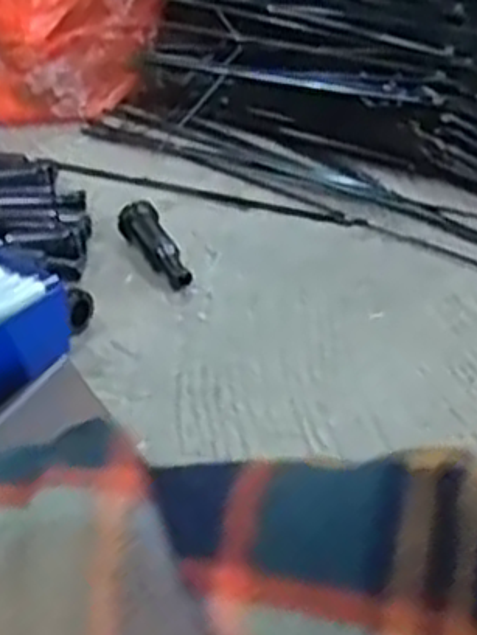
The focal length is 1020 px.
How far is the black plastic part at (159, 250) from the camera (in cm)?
58.4
